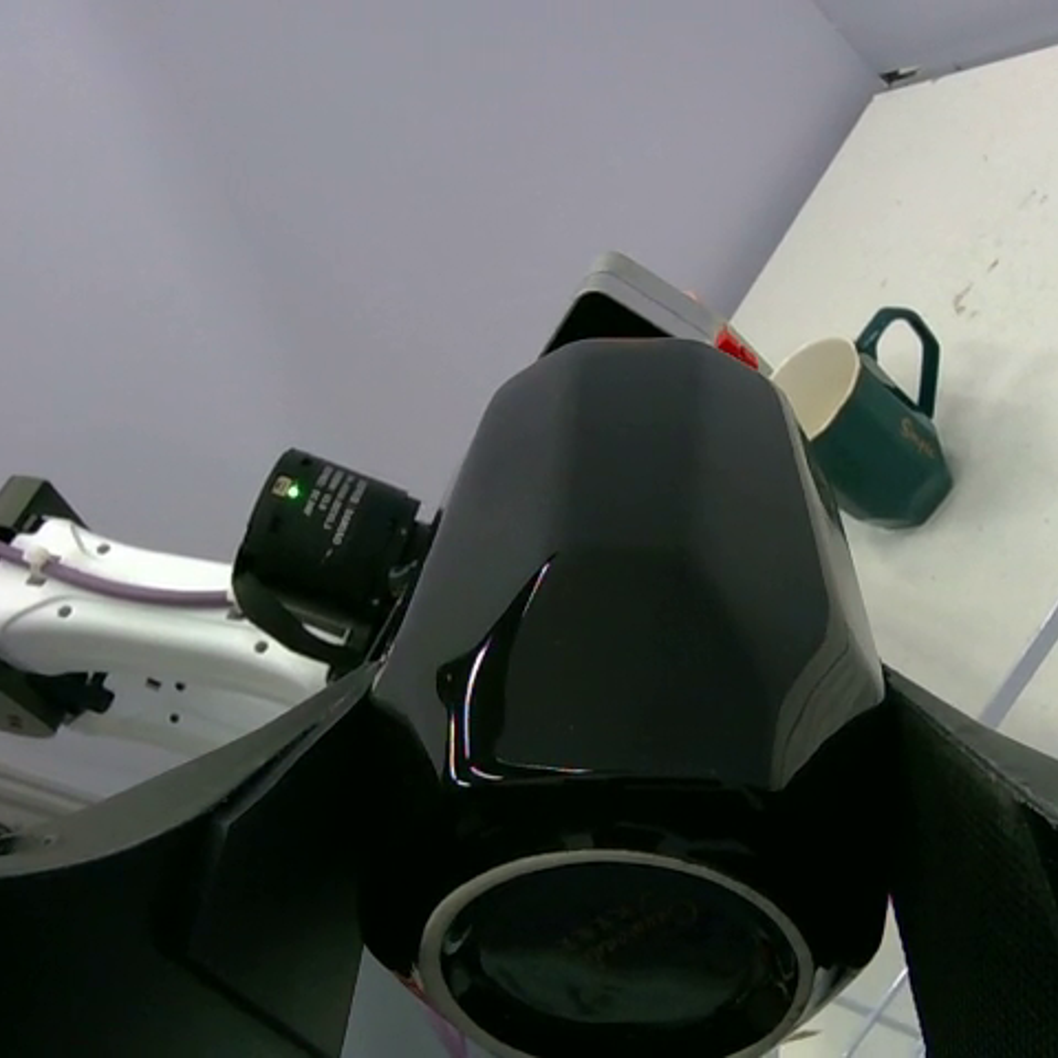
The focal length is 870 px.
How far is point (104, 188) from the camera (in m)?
0.673
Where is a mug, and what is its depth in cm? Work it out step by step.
Location: (873, 439)
Edge pixels: (843, 338), (932, 511)
Apparent span = sqrt((932 - 843)**2 + (511 - 338)**2) = 195 px
Actual span ~ 11.9 cm
Distance from the camera = focal length * actual span / apparent span = 870 * 11.9 / 195 = 53.1 cm
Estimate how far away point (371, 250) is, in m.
0.764
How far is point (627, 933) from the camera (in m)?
0.098
